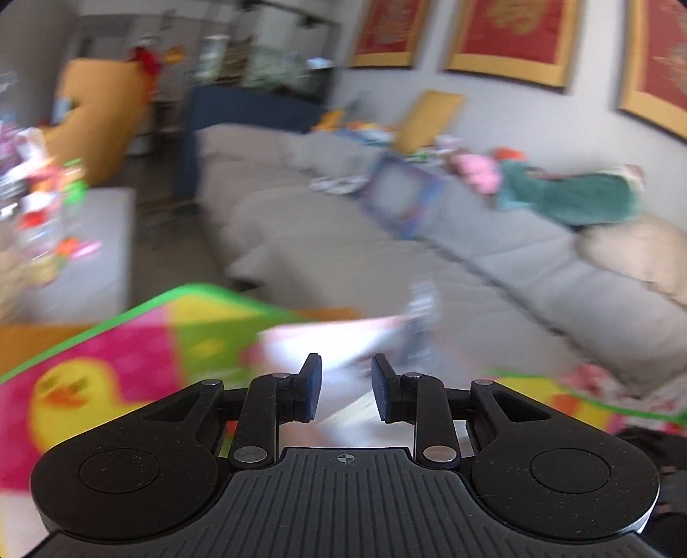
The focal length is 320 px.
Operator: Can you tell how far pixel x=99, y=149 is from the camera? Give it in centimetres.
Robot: 129.0
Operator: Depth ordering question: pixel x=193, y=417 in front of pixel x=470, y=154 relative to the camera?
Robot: Yep
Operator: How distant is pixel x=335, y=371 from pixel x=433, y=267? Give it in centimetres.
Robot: 67.3
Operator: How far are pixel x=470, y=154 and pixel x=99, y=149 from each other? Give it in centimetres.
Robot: 187.8
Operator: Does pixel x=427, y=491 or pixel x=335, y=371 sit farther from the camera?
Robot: pixel x=335, y=371
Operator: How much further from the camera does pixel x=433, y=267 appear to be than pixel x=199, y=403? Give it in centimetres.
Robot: 86.5
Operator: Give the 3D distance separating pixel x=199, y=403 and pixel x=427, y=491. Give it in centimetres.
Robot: 6.1
